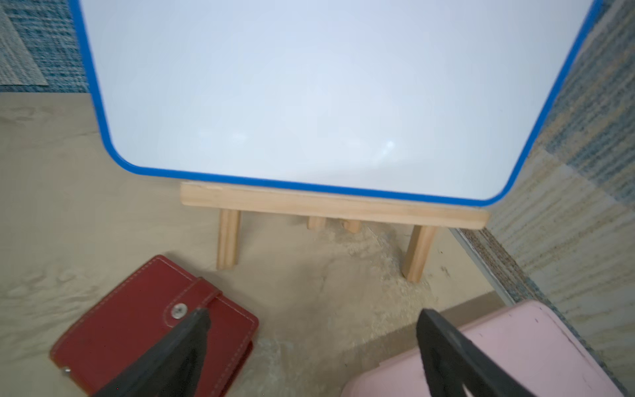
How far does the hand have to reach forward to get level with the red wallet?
4cm
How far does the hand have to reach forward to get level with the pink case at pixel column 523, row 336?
5cm
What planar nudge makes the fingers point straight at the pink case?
right 17cm, down 9cm
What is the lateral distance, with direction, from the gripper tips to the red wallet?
left 13cm
